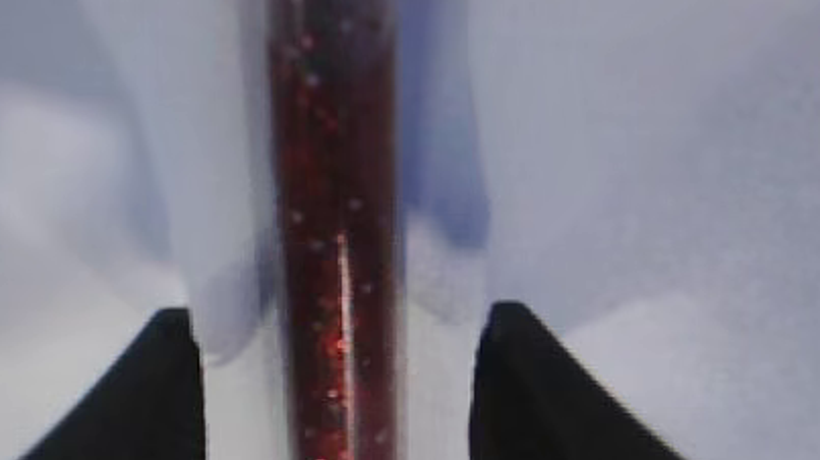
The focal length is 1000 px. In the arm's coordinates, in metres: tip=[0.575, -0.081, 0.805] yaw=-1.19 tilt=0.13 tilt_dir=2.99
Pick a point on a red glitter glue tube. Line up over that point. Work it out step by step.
Red glitter glue tube: pixel (332, 186)
Where the gripper would land: (332, 335)
Offset right in the image ≈ 0.000 m
Offset up in the image ≈ 0.022 m
Image right, in the arm's axes = (cos(yaw), sin(yaw)) = (cos(-1.19), sin(-1.19)) = (0.372, -0.928)
Image up, in the arm's axes = (-sin(yaw), cos(yaw)) = (0.928, 0.372)
Move = offset right × image right + offset up × image up = 0.000 × (0.372, -0.928) + 0.022 × (0.928, 0.372) = (0.020, 0.008) m
Goal = tip + move = (0.575, -0.081) + (0.020, 0.008) = (0.595, -0.073) m
Length of the move = √(0.020² + 0.008²) = 0.022 m
Lined up to begin with (within 0.02 m)? 0.022 ≥ 0.02, so no
